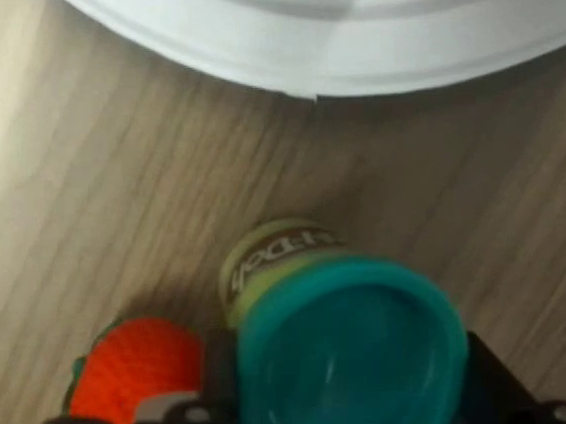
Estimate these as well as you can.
Q1. How far is the spot at (384, 165) from me, looking through this camera? (in centimetres)
A1. 19.6 cm, roughly.

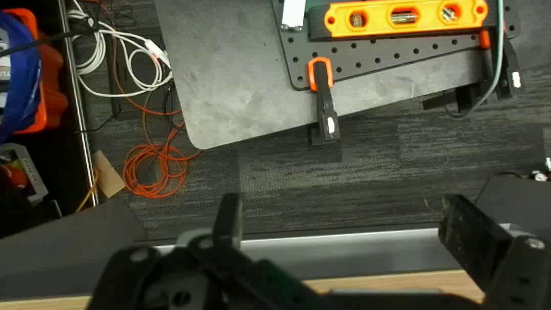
Q2. How far is the spot at (327, 76) from me, looking through this camera? (in centimetres)
A2. 47.5 cm, roughly.

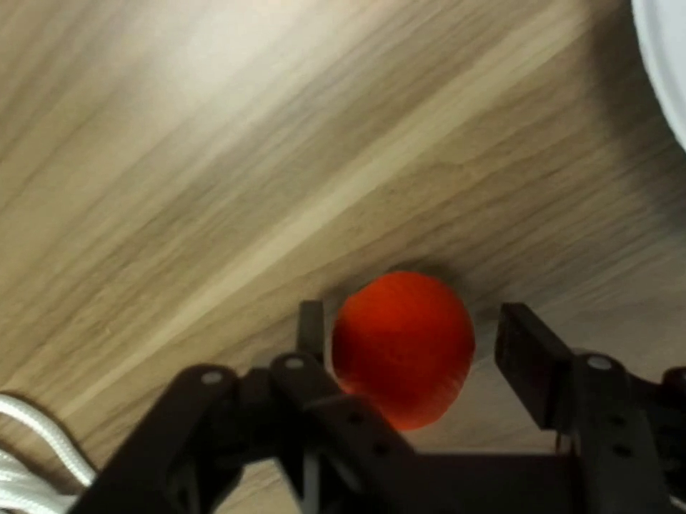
Q3. How far is the spot at (214, 208) from me, looking through this camera? (in centimetres)
A3. 17.7 cm, roughly.

